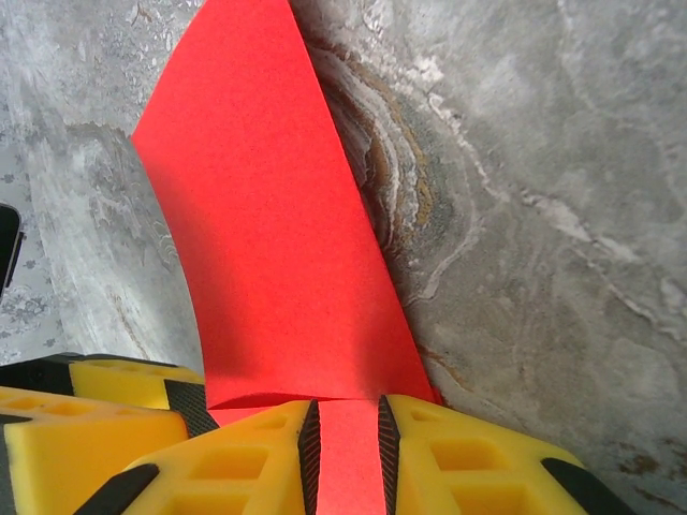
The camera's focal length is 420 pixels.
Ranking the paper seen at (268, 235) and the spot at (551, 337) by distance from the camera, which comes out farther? the paper seen at (268, 235)
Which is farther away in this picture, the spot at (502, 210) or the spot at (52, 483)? the spot at (52, 483)
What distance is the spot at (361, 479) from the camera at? 10.7cm
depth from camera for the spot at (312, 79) 9.1cm
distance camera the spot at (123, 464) 10.4cm
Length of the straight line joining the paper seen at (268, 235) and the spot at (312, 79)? 4.1cm
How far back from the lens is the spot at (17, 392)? 12.0cm
